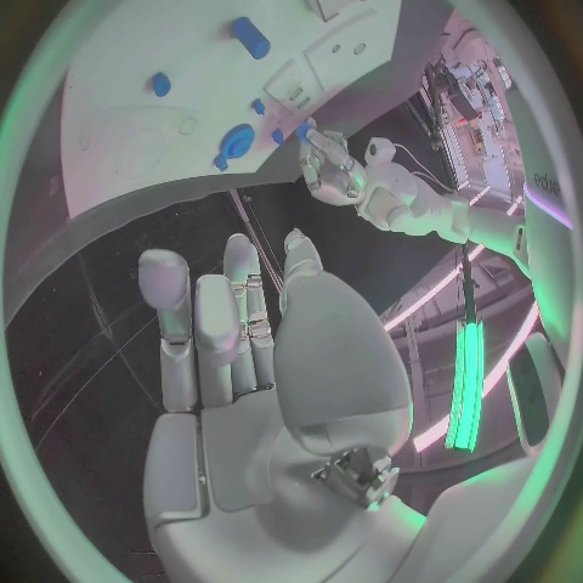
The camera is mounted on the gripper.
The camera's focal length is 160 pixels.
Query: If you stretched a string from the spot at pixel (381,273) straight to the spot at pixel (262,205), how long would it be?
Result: They're about 103.1 centimetres apart.
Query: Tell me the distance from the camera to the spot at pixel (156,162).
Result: I'd estimate 14.3 centimetres.
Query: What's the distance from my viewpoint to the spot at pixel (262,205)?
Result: Roughly 110.7 centimetres from the viewpoint.
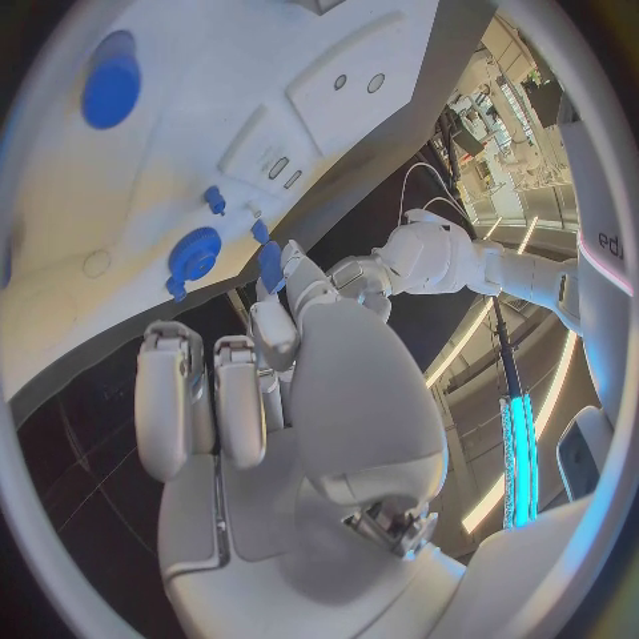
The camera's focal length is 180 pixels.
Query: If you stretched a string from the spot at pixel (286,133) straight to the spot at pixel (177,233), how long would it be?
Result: They're about 11.6 centimetres apart.
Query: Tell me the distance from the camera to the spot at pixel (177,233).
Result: I'd estimate 12.5 centimetres.
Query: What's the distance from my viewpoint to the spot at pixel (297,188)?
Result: Roughly 21.0 centimetres from the viewpoint.
